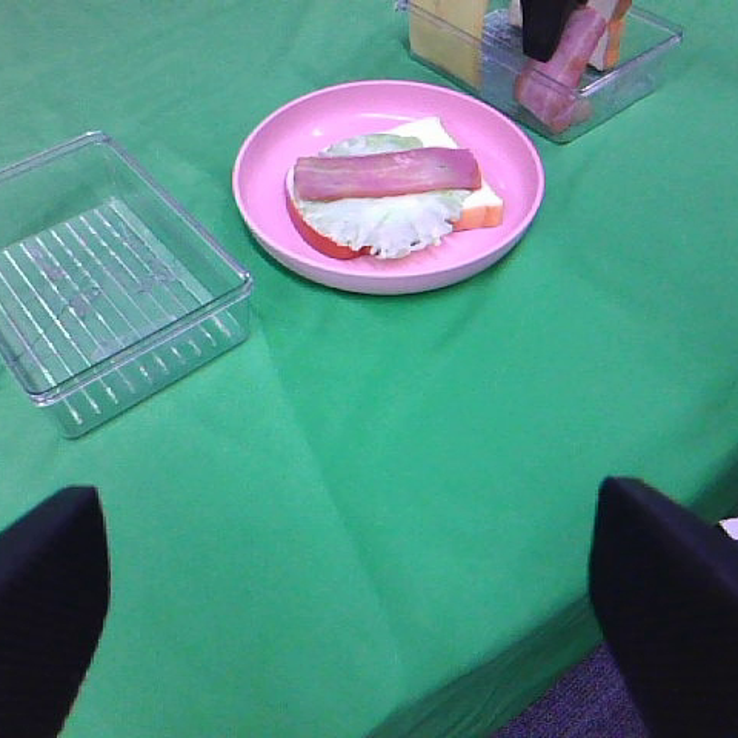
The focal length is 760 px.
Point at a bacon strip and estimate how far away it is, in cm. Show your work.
Position in the image: (435, 168)
Edges: (293, 180), (477, 166)
Size in pixels = √((477 − 293)² + (180 − 166)²) = 185 px
True size ≈ 12.6 cm
Distance from the camera = focal length × true size / size in pixels = 760 × 12.6 / 185 = 51.8 cm
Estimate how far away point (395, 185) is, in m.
0.51
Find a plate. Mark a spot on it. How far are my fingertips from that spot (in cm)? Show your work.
Where the fingertips would meet: pixel (345, 534), depth ≈ 12.1 cm
Plate: pixel (326, 116), depth ≈ 57.8 cm
Ahead = object depth − fingertip depth = 57.8 − 12.1 = 45.7 cm
Right of the fingertips ≈ -1.5 cm
Down from the fingertips ≈ -19.9 cm
Distance = √(ahead² + right² + down²) = √(45.7² + (-1.5)² + (-19.9)²) = 49.9 cm
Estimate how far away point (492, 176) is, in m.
0.54
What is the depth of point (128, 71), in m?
0.66
